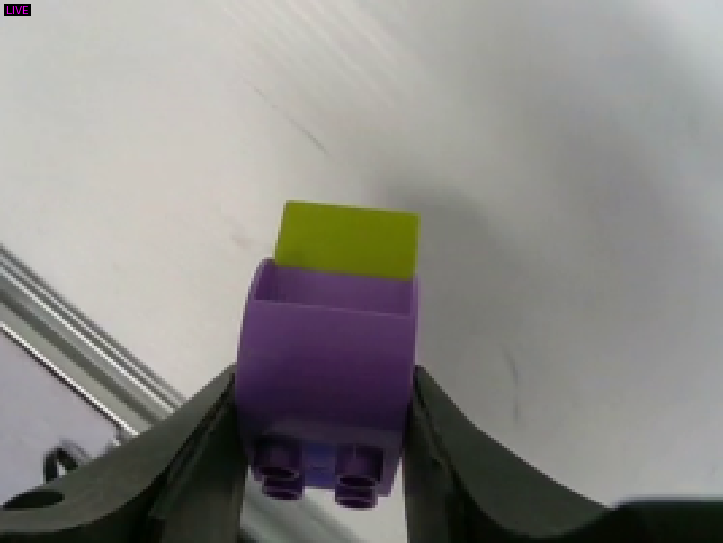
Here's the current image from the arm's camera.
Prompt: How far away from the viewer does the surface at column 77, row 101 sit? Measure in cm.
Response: ~26.9 cm

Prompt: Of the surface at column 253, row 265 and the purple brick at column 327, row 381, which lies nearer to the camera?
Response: the purple brick at column 327, row 381

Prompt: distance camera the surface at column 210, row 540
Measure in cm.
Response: ~9.8 cm

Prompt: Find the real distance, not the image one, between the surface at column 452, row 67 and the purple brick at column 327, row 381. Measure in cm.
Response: ~13.5 cm

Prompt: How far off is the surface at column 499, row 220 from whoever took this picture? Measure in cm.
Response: ~23.5 cm

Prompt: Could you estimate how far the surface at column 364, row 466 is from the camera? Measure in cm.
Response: ~12.5 cm

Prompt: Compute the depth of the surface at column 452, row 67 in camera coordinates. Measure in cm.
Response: ~21.7 cm

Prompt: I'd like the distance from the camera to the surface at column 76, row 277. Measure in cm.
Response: ~31.6 cm

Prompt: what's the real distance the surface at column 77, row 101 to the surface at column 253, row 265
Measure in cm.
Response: ~9.8 cm

